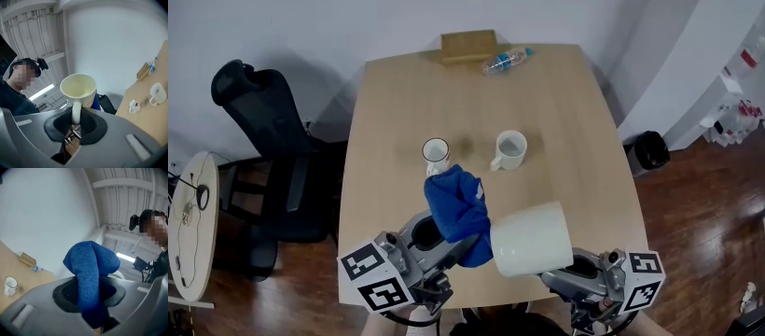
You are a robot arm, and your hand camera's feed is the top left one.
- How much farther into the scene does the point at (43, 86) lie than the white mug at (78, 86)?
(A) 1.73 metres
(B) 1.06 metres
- A
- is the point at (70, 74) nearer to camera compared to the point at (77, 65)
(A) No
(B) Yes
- A
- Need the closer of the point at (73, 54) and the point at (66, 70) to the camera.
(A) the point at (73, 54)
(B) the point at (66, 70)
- A
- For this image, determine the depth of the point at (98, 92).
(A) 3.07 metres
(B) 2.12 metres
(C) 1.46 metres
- C
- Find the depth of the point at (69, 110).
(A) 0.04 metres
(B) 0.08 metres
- B
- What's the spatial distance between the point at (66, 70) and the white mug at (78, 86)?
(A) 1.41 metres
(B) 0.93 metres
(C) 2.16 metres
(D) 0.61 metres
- C
